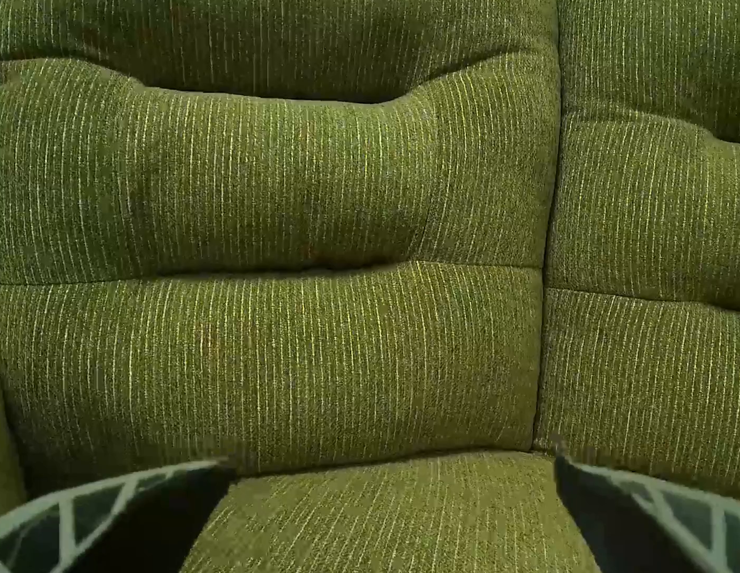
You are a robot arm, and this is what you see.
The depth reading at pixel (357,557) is 36.5 centimeters.
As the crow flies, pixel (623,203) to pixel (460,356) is 25.2 centimeters.
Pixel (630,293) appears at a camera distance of 55.5 centimeters.
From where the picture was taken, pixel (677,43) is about 55.0 centimeters away.
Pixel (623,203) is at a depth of 55.7 centimeters.
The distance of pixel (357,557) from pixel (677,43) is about 63.6 centimeters.
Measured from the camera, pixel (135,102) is 50.7 centimeters away.
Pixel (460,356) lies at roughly 54.5 centimeters from the camera.
